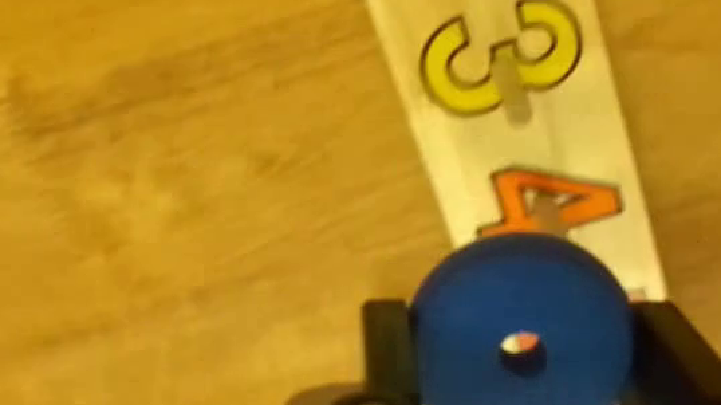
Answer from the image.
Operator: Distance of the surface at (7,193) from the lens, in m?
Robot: 0.29
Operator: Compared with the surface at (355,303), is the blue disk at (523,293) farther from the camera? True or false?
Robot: False
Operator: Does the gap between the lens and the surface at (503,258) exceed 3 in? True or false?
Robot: True
